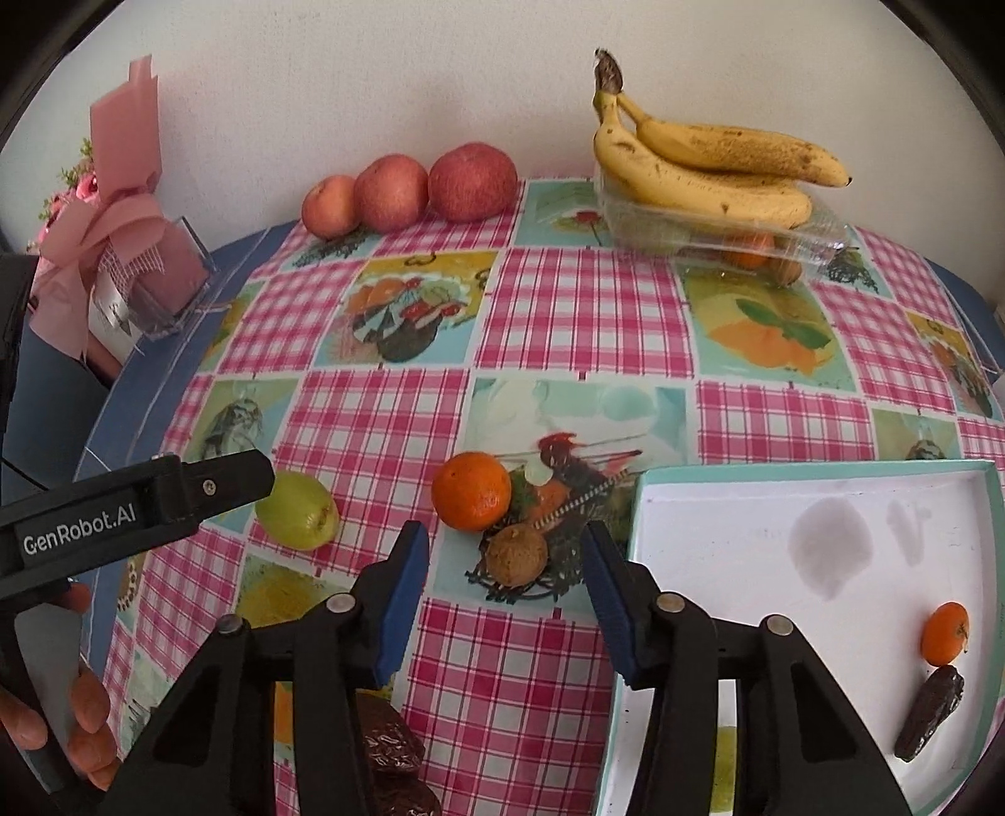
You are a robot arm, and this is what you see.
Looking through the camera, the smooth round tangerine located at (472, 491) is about 158 mm away.
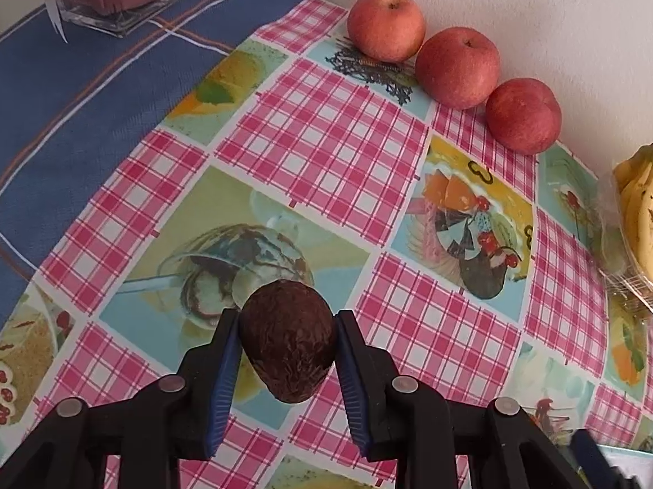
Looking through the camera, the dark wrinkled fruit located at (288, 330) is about 102 mm away.
